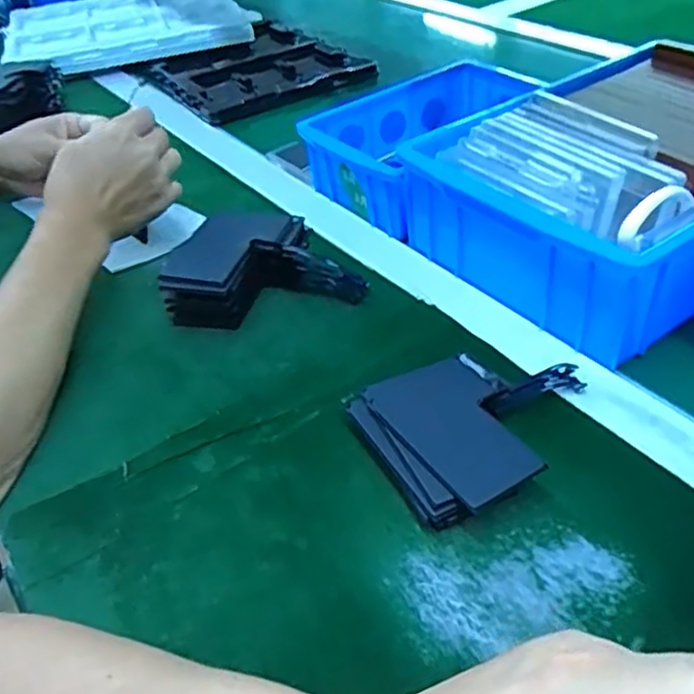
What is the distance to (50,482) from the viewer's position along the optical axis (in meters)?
0.39

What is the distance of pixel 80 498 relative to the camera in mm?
377

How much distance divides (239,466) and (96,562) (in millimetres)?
86

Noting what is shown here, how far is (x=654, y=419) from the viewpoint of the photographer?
39.0 cm

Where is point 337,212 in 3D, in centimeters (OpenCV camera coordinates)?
(-0.8, -11.0, 57.9)

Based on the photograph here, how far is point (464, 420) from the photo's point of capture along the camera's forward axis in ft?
1.22

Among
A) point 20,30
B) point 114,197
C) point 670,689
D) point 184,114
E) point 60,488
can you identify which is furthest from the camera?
point 20,30

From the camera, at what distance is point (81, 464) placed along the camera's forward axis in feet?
1.30

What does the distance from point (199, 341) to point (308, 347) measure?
8.0 cm

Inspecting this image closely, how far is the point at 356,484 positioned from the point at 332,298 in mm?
174

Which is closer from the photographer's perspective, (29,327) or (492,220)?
(29,327)

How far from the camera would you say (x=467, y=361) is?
1.336 feet

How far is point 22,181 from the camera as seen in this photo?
2.076 feet

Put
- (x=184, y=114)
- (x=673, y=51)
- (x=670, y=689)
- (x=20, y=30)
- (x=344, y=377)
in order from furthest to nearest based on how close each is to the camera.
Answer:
(x=20, y=30) > (x=184, y=114) > (x=673, y=51) > (x=344, y=377) > (x=670, y=689)

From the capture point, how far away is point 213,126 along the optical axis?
2.506 ft

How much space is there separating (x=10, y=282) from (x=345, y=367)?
0.679 feet

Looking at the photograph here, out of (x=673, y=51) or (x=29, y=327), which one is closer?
(x=29, y=327)

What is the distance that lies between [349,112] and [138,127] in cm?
19.2

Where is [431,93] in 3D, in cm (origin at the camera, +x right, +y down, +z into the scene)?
(7.6, -23.0, 64.6)

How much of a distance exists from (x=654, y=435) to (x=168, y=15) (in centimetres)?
92.0

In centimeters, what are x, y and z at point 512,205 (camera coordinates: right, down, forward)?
(10.0, -8.6, 43.3)

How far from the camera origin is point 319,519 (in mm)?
354
